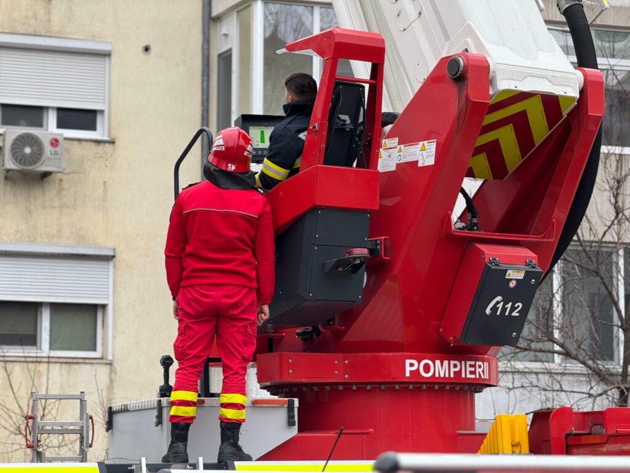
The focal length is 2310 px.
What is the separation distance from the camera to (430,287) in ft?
42.1

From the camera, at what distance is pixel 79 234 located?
1241 inches

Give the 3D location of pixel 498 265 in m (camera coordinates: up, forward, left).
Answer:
(-0.15, 12.50, -0.99)

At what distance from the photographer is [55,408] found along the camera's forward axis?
29609mm

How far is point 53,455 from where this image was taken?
29312 mm

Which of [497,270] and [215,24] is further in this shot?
[215,24]

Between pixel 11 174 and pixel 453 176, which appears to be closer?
pixel 453 176

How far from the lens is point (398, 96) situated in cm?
1488

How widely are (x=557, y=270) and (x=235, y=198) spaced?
54.3 feet

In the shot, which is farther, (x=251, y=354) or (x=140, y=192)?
(x=140, y=192)

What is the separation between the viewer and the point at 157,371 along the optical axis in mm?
31141

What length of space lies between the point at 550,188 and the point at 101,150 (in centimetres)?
1917

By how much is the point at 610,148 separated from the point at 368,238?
1799 cm

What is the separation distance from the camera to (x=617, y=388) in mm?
25109

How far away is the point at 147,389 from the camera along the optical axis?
30875 millimetres

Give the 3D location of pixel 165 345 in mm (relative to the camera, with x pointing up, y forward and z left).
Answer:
(-1483, 31547, 2046)

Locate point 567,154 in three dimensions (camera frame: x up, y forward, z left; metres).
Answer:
(0.47, 13.18, -1.44)

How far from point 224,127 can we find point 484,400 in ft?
17.4

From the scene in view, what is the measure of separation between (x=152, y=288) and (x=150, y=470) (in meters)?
20.6

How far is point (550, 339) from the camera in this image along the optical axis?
25937 millimetres

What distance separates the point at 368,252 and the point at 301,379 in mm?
1070
